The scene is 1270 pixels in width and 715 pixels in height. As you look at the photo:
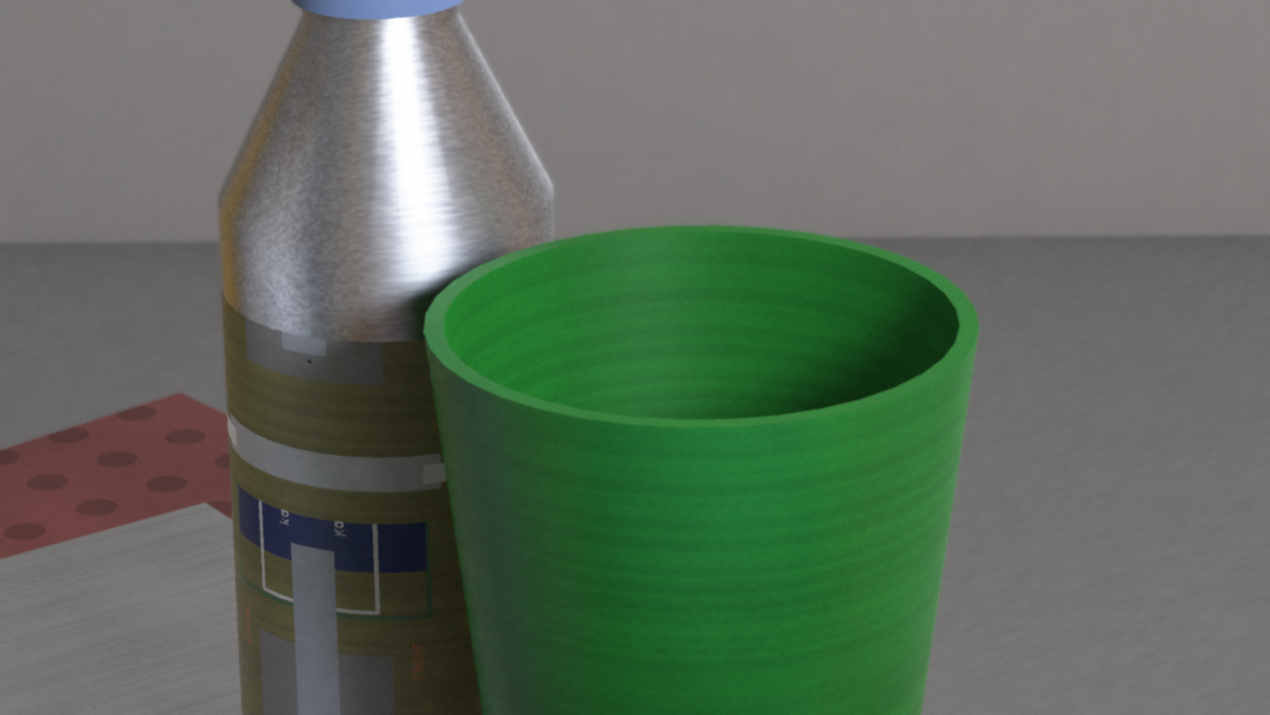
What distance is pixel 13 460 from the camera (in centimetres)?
88.1

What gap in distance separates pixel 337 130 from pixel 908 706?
133 millimetres

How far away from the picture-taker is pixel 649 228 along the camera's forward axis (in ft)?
2.248

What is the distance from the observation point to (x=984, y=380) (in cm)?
277.3

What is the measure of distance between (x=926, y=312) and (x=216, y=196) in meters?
2.386

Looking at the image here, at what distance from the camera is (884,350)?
674mm

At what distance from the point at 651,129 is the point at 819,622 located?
238.2cm

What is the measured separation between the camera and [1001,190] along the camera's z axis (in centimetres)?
301.7

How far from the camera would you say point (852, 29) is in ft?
9.752

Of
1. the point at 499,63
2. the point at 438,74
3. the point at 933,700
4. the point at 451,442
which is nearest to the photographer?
the point at 451,442

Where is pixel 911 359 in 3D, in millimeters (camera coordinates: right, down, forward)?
(44, 0, 668)

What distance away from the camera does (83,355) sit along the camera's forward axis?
2.829m

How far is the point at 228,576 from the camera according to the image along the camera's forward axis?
0.826 metres

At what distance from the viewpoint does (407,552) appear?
69.9 centimetres

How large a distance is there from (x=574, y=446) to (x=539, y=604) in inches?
1.22

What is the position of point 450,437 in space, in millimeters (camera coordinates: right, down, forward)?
(-28, 12, 638)

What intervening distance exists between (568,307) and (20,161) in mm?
2375

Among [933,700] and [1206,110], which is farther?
[1206,110]

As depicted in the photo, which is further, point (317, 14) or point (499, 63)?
point (499, 63)

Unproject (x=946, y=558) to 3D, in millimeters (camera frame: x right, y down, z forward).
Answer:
(188, 121, 2510)

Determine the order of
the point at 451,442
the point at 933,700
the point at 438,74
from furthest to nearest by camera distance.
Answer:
1. the point at 933,700
2. the point at 438,74
3. the point at 451,442

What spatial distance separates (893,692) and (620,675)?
0.045 m

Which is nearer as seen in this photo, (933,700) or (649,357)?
(649,357)
